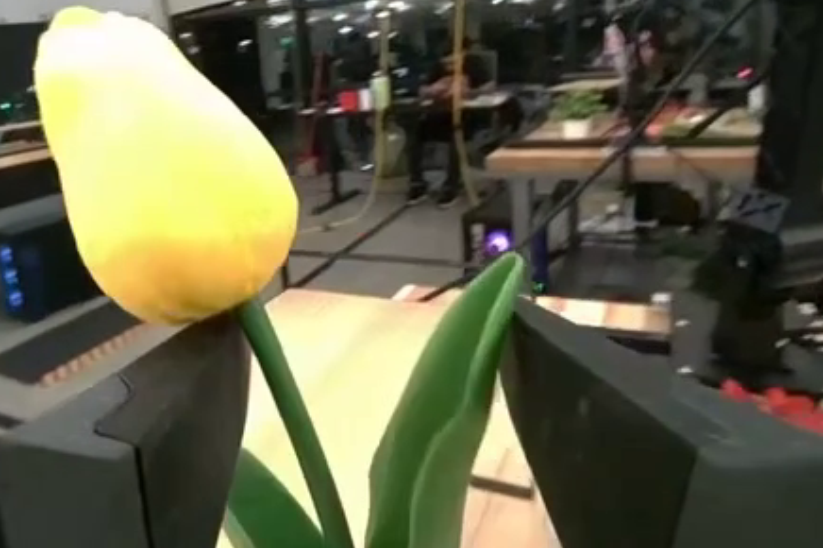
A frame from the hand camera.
Suppose a hand passes sideways just in front of the lens, blocking the green stem at [253, 316] later than the long leaf at [455, 412]. From which side, left or right, did it enter?
1) left
2) right
-> 2
In the camera view, does sliding the green stem at [253, 316] toward the long leaf at [455, 412] mean moving it left or right?
1) left
2) right
-> 2
